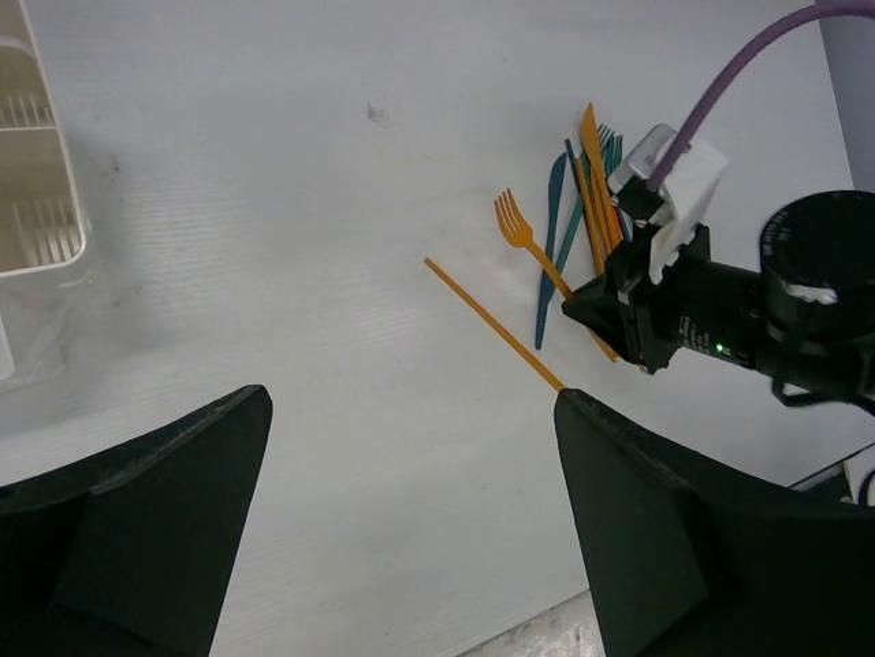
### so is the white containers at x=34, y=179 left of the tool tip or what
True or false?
true

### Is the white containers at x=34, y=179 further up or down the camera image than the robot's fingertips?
up

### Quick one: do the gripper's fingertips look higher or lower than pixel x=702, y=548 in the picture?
higher

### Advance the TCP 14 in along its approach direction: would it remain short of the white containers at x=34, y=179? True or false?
false

